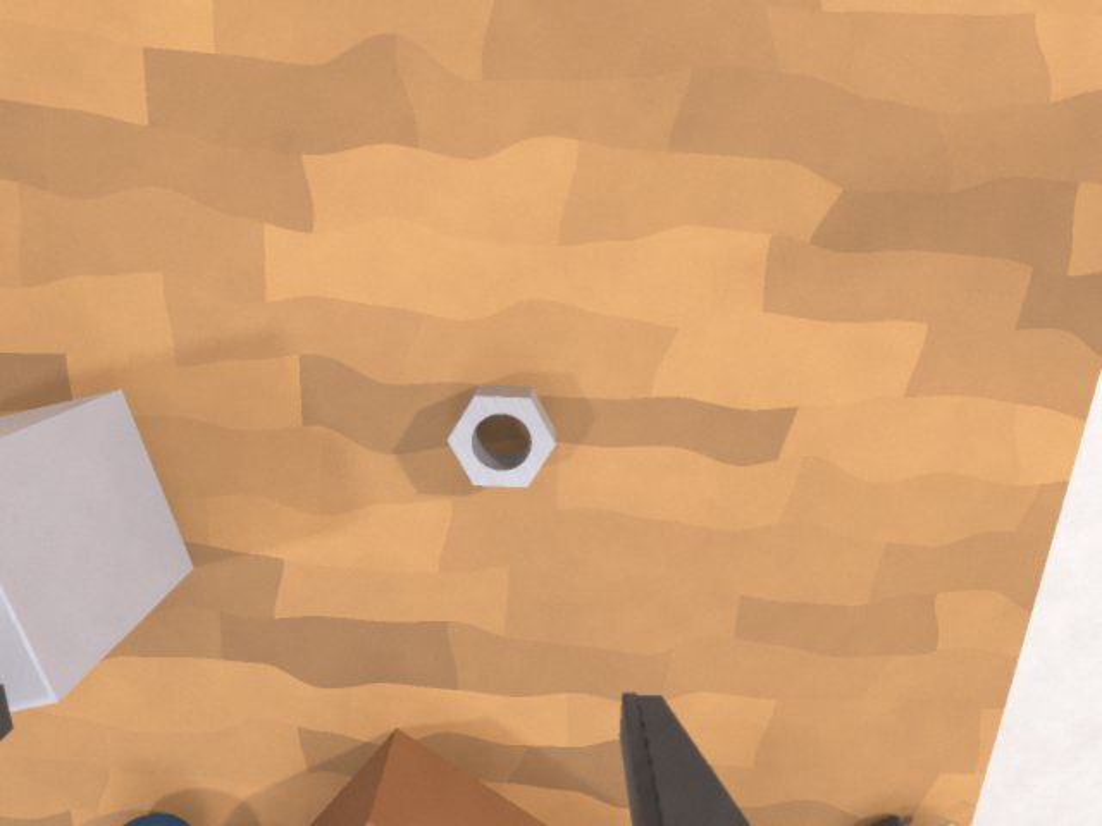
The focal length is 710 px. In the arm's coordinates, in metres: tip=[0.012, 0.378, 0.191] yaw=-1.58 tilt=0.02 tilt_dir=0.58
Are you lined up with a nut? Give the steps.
Nut: pixel (491, 462)
Where the gripper would land: (454, 419)
Offset right in the picture ≈ 0.014 m
Offset up in the picture ≈ -0.012 m
Picture right, in the arm's axes = (cos(yaw), sin(yaw)) = (cos(-1.58), sin(-1.58)) = (-0.009, -1.000)
Picture up, in the arm's axes = (-sin(yaw), cos(yaw)) = (1.000, -0.009)
Move = offset right × picture right + offset up × picture up = 0.014 × (-0.009, -1.000) + (-0.012) × (1.000, -0.009) = (-0.012, -0.014) m
Target = tip + move = (0.012, 0.378) + (-0.012, -0.014) = (0.000, 0.364) m
Length of the move = √((-0.012)² + (-0.014)²) = 0.018 m
Lined up (within 0.02 m)? 0.018 < 0.02, so yes
